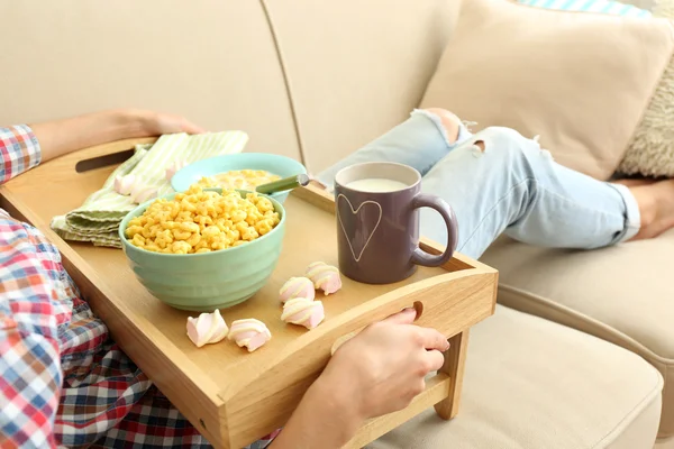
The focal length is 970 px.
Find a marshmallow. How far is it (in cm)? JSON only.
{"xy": [249, 333], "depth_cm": 82.0}
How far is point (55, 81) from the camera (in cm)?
127.2
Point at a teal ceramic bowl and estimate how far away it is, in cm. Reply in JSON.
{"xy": [206, 268], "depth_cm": 83.0}
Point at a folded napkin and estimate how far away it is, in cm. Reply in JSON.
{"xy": [147, 172], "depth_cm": 115.0}
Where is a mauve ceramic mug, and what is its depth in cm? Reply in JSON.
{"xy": [384, 222], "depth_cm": 87.7}
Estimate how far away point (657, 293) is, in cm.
118.6
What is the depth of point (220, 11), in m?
1.421
